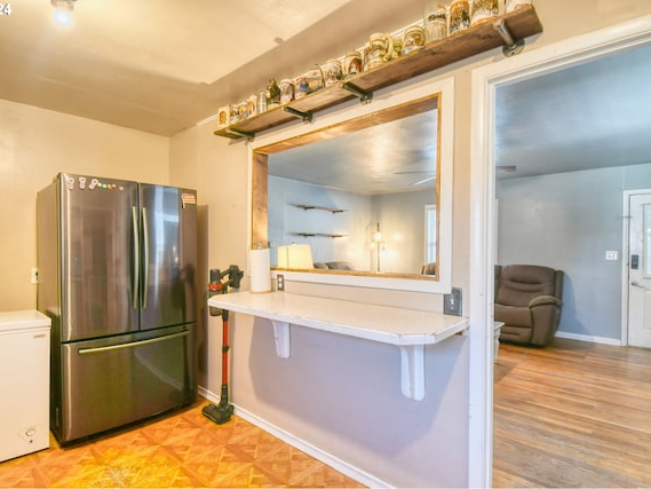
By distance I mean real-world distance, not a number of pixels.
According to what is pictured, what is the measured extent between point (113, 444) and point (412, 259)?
4.85 meters

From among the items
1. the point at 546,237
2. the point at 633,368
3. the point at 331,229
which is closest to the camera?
the point at 633,368

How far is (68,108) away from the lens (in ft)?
9.00

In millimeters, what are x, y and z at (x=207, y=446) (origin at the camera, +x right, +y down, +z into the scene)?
(-754, 1287, 2216)

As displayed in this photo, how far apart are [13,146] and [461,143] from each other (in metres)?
3.18

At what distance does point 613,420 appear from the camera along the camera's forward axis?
2625mm

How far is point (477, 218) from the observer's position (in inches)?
58.4

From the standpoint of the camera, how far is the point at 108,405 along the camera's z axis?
228 cm

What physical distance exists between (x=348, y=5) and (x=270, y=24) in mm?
401

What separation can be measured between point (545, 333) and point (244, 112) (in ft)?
14.9

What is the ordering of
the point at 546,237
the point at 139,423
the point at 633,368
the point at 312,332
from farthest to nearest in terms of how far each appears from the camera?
the point at 546,237 → the point at 633,368 → the point at 139,423 → the point at 312,332

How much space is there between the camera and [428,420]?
5.35 ft

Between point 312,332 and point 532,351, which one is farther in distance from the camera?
point 532,351

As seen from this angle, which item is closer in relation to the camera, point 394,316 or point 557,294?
point 394,316

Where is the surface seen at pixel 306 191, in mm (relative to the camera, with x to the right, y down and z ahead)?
(-333, -904, 5942)

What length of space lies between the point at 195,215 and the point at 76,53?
3.97ft

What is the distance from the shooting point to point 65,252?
214 centimetres

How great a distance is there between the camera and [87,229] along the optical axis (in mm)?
2210

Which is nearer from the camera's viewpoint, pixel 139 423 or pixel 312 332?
pixel 312 332

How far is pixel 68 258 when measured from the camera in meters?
2.15

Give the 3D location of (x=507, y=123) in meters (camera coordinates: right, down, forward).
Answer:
(1.63, -1.09, 3.11)

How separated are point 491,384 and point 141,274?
2.24 m

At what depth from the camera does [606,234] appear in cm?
488
